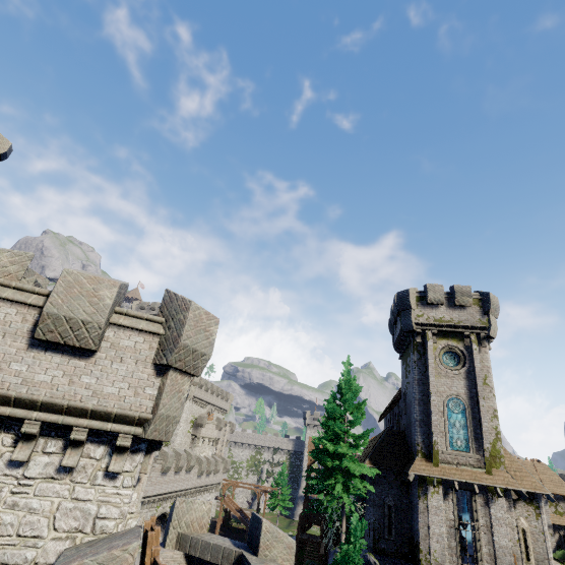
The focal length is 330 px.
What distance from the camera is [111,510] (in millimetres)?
7423

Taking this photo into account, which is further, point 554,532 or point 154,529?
point 554,532

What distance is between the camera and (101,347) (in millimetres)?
8260

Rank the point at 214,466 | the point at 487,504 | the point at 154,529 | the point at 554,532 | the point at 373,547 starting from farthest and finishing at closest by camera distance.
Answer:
the point at 214,466
the point at 554,532
the point at 373,547
the point at 487,504
the point at 154,529

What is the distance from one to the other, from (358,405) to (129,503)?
20104 millimetres

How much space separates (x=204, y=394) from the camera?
60.0m

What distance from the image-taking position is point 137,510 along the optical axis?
8.19m

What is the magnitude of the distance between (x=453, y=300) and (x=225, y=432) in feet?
167

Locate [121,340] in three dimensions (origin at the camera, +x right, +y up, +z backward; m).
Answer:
(-4.21, -1.57, -8.48)

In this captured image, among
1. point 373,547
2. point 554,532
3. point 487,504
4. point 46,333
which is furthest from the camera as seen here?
point 554,532

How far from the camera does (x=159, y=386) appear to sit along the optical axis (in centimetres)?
836

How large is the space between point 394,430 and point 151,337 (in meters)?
26.1

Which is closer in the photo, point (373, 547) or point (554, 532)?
point (373, 547)

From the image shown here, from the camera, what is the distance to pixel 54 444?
755cm

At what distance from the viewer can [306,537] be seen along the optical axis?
3905cm

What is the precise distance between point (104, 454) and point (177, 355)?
286cm

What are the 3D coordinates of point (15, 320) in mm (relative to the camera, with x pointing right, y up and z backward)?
(-6442, -956, -7859)

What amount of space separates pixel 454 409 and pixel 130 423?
2425cm

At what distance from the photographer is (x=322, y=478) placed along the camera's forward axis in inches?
869

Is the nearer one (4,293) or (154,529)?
(154,529)

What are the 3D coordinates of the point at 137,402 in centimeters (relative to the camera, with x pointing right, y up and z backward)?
(-361, -304, -804)

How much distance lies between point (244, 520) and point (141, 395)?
188 feet

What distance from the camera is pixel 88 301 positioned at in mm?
8116
